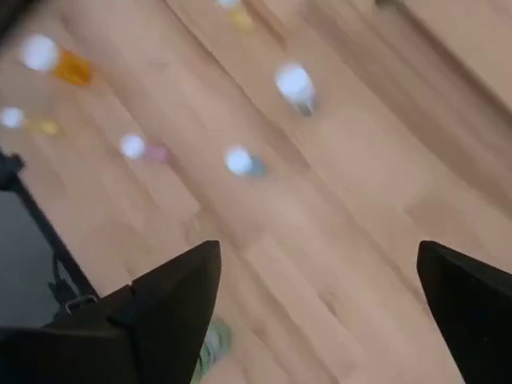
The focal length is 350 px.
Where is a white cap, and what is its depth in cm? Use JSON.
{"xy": [41, 48], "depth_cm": 43.1}
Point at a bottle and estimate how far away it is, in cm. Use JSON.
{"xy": [291, 78], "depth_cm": 35.7}
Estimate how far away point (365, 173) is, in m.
0.403
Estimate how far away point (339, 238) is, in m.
0.405
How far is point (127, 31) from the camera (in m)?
0.483
